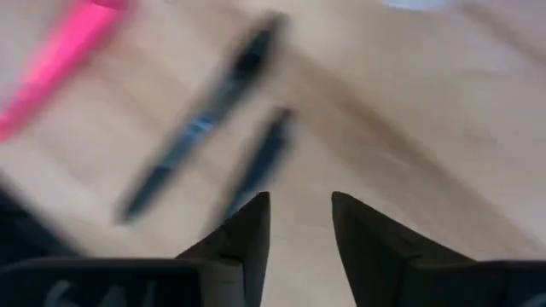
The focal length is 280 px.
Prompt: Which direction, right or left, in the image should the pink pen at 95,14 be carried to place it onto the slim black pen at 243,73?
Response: Right.

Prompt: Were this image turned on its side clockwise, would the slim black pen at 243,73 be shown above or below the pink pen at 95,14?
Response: Below.

